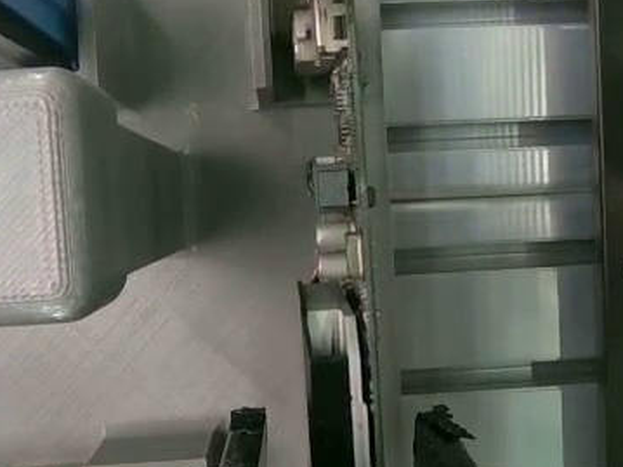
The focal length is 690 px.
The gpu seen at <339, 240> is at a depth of 14 centimeters.
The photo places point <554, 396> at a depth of 23 centimeters.
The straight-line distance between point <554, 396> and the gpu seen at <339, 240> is 12 centimeters.
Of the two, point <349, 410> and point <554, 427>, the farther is point <554, 427>.
